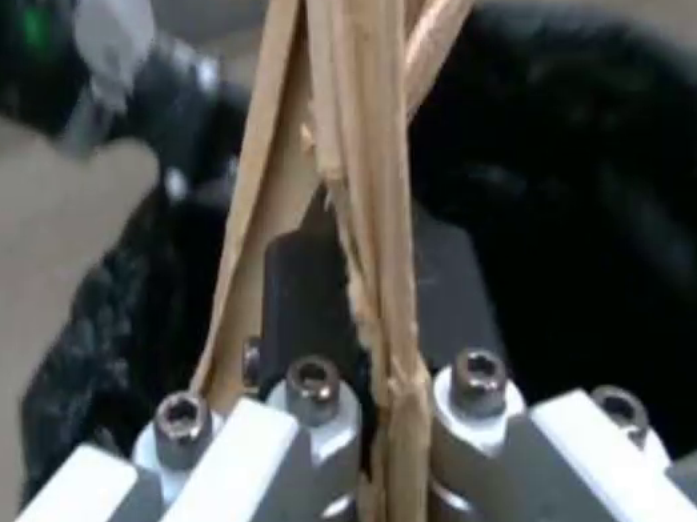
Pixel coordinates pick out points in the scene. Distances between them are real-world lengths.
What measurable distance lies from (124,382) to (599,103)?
7.92 inches

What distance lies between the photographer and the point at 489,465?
0.091m

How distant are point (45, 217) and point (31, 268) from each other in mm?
50

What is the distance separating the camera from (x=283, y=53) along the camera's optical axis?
0.418 ft

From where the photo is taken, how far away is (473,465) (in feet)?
0.304

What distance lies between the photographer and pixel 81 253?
63.0 centimetres

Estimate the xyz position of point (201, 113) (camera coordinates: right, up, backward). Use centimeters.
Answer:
(-5.2, 3.9, -22.3)

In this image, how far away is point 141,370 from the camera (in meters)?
0.245

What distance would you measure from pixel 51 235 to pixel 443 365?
2.049 ft

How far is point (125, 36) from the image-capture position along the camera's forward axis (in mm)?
217

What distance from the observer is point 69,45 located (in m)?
0.206

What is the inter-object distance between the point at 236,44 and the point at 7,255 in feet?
1.053

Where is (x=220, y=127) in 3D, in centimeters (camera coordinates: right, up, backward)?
(-4.7, 3.7, -23.2)

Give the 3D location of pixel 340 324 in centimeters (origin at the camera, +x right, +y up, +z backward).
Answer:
(-0.2, -0.8, -10.7)

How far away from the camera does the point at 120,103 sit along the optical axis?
21.9 cm

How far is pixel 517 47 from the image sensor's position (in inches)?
10.56
